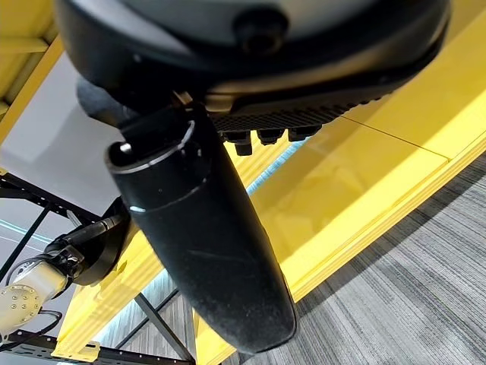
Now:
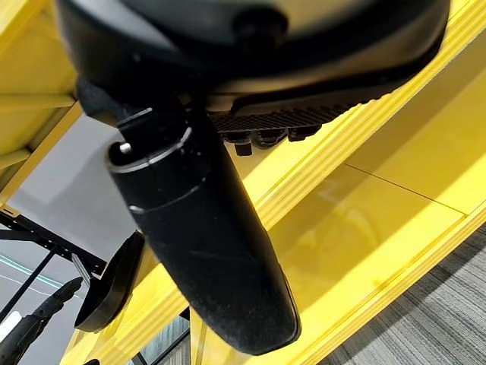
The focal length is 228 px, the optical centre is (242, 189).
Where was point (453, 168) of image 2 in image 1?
[442, 115]
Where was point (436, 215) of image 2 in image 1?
[419, 162]
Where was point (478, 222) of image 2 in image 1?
[458, 167]
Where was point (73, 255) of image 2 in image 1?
[68, 211]
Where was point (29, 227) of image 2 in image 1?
[19, 185]
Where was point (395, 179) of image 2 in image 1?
[385, 129]
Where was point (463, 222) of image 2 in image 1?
[445, 167]
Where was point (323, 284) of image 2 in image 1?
[311, 229]
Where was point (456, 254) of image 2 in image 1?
[436, 199]
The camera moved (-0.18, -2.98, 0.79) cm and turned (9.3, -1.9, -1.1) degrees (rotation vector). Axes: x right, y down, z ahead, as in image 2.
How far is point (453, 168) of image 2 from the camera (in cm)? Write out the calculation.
Match in image 1: (442, 115)
Lens distortion: small
Without the rotation = (442, 115) rotated by (-9.3, 1.9, 1.1) degrees = (449, 156)
Shift in y = 156 - 168 = -12 px
Pixels from centre = 156 - 189 = -33 px
Depth = (focal length × move down - pixels from centre × move ahead) / shift = (228 × (-2.98) - (-33) × 0.79) / (-12) = (-679.44 - (-26.07)) / (-12) = -653.37 / (-12) = 54.4 cm
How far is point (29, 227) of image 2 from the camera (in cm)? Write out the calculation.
Match in image 1: (19, 185)
Lens distortion: small
Without the rotation = (19, 185) rotated by (-9.3, 1.9, 1.1) degrees = (31, 218)
Shift in y = 218 - 227 = -9 px, too small to triangulate
Depth by eye ≈ 69.1 cm
